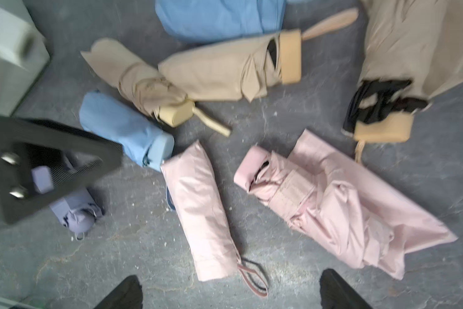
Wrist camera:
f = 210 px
Tell me the width of the umbrella seen at x=333, y=201 in the real world. Report lengths in m. -> About 0.097 meters
What's the z-distance of the beige handle seen at x=341, y=19 from the camera, in m? -> About 0.222 meters
